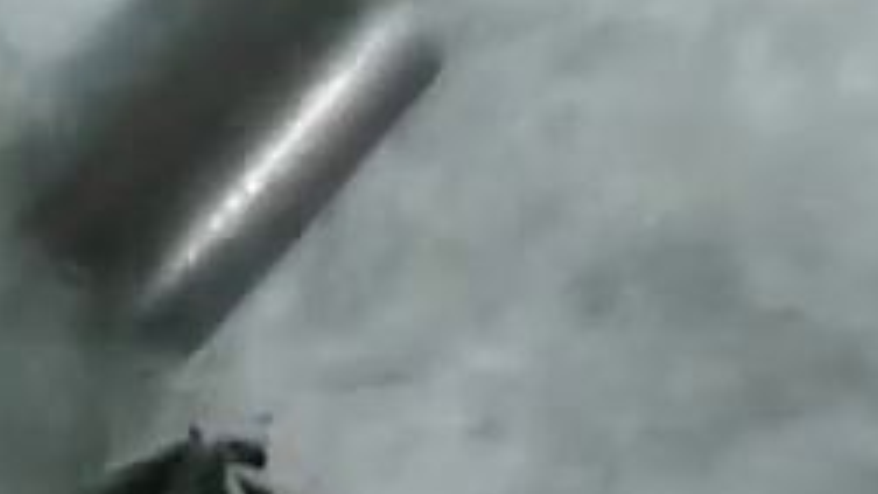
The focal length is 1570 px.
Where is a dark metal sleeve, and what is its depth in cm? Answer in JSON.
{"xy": [236, 117], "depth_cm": 13.0}
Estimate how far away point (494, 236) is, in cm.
14.1
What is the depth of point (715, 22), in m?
0.142
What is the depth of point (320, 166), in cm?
13.7
